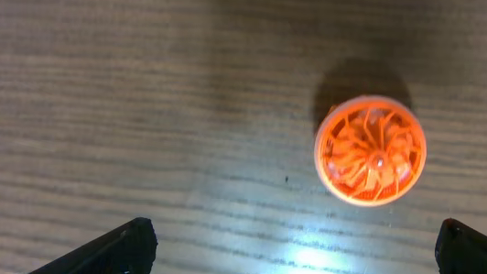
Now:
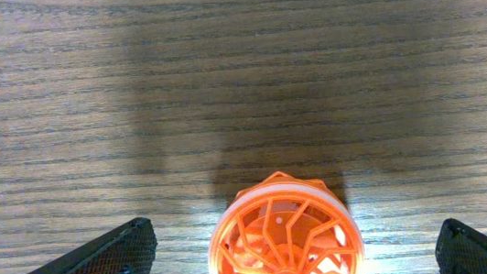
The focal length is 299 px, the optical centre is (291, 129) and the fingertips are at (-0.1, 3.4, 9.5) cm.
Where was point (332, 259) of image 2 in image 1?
[404, 156]
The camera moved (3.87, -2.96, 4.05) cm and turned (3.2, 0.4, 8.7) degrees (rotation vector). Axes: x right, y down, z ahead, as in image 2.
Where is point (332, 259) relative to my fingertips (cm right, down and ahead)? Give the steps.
Match in image 1: (404, 156)
Lens distortion: small
Without the rotation = (404, 156) rotated by (-3.2, -0.4, -8.7) degrees = (406, 155)
Shift in y = 155 - 259 = -104 px
Pixels from centre = 155 - 129 = 26 px
Depth = (focal length * move down - pixels from centre * move ahead) / shift = (299 * (-2.96) - 26 * 4.05) / (-104) = (-885.04 - 105.3) / (-104) = -990.34 / (-104) = 9.5 cm
Right of the camera = (x - centre x) * depth / focal length = (332 - 291) * 9.5 / 299 = 1.3 cm
Down from the camera = (y - centre y) * depth / focal length = (259 - 129) * 9.5 / 299 = 4.1 cm
From the fingertips = (right, down, depth) - fingertips = (1.3, 4.1, 9.5) - (-0.1, 3.4, 9.5) = (1.4, 0.7, 0.0) cm
If I closed now, would that point be between the fingertips? yes
